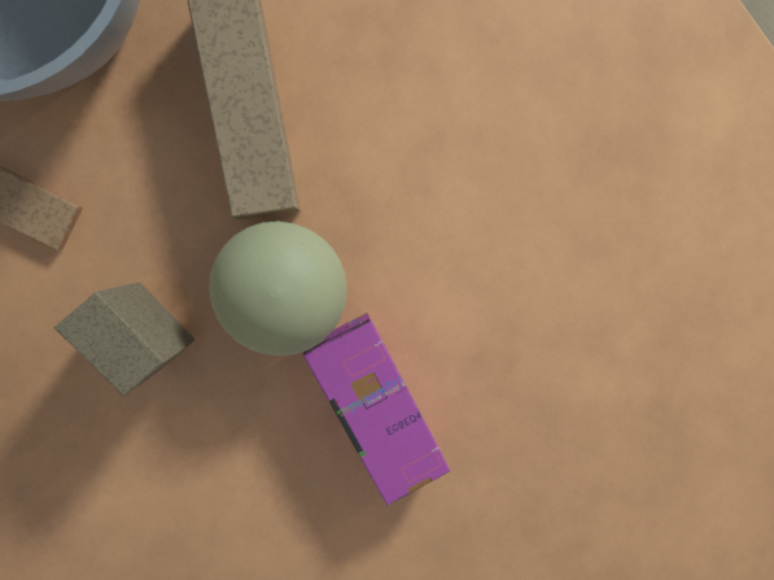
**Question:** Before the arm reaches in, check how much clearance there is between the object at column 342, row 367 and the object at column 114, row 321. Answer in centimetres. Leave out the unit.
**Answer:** 5.8

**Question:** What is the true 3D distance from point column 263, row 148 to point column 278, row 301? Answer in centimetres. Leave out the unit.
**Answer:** 7.5

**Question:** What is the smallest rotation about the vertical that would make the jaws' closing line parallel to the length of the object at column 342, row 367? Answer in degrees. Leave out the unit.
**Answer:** 62

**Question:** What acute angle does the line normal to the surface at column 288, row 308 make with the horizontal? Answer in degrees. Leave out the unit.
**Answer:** 74

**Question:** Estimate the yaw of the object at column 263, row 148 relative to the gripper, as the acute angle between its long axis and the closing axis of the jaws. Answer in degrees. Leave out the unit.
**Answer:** 80

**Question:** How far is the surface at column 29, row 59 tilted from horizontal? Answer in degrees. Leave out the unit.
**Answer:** 0

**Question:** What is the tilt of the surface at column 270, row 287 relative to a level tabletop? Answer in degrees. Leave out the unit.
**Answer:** 7

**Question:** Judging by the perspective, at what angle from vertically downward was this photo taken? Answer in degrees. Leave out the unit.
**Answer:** 5

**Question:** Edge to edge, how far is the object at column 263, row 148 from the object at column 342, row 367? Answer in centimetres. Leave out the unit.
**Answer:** 6.5

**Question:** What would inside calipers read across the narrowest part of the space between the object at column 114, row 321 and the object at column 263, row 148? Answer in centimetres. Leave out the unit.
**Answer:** 6.2

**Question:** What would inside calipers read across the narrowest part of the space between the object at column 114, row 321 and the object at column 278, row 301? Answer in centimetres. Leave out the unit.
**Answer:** 2.3

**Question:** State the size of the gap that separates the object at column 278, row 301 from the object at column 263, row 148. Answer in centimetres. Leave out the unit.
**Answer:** 0.4

